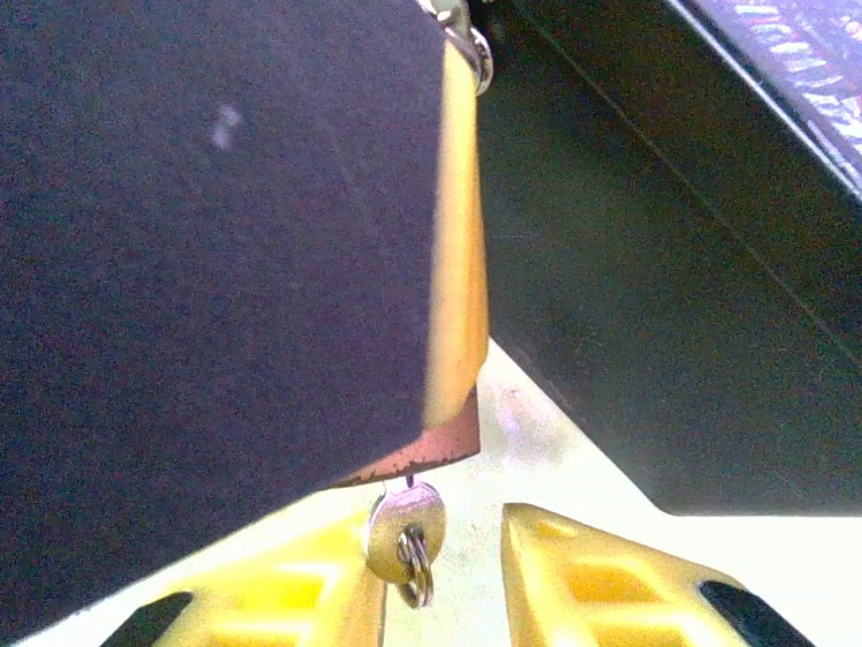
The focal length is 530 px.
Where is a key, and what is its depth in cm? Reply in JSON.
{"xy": [403, 525], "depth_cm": 6.7}
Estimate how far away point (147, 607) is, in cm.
6.1
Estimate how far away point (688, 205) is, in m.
0.077
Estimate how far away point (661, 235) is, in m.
0.083
